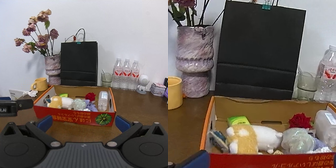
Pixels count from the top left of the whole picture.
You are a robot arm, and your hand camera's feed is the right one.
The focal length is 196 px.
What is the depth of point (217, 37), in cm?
63.8
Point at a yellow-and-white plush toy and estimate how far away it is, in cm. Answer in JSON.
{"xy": [252, 139], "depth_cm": 37.3}
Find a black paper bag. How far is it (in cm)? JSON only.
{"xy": [260, 51], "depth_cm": 58.4}
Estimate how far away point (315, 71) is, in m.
0.740
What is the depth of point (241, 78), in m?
0.608
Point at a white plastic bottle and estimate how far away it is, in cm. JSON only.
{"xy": [328, 128], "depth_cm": 44.3}
